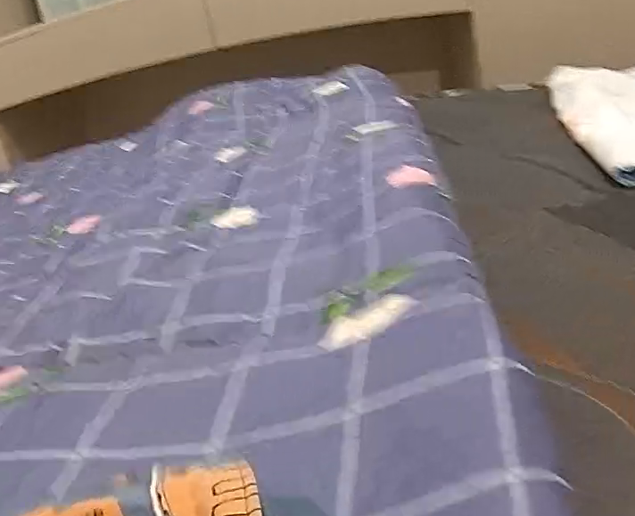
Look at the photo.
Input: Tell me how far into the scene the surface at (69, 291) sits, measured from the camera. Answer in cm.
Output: around 50.9 centimetres
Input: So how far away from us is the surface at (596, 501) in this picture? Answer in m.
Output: around 0.267 metres
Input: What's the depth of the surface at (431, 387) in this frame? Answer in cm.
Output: around 28.9 centimetres
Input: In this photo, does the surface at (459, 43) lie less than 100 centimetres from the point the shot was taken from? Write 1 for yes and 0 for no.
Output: 0
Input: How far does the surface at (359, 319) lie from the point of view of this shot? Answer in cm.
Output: around 37.1 centimetres
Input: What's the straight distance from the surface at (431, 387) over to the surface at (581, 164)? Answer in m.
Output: around 0.537 metres
